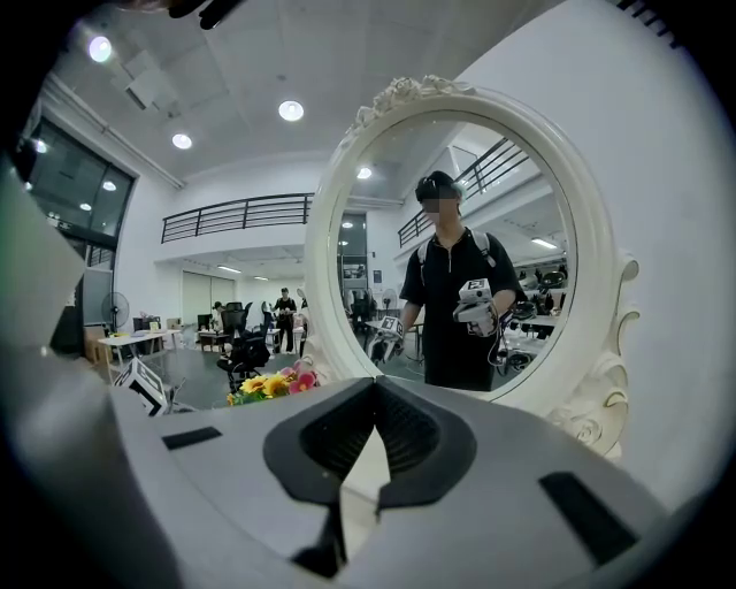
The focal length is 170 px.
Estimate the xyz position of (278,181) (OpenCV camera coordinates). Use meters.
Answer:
(-2.345, -2.828, 3.626)

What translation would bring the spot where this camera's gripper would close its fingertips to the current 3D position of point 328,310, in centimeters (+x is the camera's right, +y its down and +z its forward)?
(-8.9, -1.7, 26.6)

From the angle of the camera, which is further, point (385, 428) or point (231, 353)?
point (231, 353)

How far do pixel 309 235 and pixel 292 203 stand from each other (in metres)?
4.166

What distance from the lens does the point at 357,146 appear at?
323 millimetres

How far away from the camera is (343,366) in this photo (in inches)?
12.82

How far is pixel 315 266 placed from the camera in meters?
0.377

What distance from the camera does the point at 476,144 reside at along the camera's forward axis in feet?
8.820

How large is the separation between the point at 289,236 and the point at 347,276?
2006 millimetres

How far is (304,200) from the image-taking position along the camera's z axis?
3662 mm

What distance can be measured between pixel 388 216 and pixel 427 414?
5494 millimetres

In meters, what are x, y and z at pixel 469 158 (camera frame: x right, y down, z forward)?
(2.220, -3.079, 3.053)

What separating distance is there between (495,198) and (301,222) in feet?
12.875

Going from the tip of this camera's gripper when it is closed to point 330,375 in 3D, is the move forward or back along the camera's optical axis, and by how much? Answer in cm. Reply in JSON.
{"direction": "forward", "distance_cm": 24.1}

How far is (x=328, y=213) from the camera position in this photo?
38.5 centimetres

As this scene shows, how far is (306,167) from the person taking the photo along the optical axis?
370.8cm

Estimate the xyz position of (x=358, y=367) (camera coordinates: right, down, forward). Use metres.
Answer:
(-0.028, 0.149, 0.333)

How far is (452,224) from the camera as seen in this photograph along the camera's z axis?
2.264ft

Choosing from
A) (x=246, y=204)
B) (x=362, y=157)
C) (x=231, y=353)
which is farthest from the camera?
(x=246, y=204)

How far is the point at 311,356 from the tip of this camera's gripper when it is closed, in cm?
34.0

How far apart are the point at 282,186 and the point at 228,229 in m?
1.725

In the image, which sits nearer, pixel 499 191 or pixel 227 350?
pixel 227 350

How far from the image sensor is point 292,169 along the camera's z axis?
3.669 m

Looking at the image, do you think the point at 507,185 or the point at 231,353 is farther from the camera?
the point at 507,185

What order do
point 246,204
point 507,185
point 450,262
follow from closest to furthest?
point 450,262
point 507,185
point 246,204

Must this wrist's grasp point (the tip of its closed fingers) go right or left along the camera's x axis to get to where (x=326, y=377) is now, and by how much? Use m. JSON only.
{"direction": "left", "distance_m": 0.093}

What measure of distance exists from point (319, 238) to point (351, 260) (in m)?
4.741
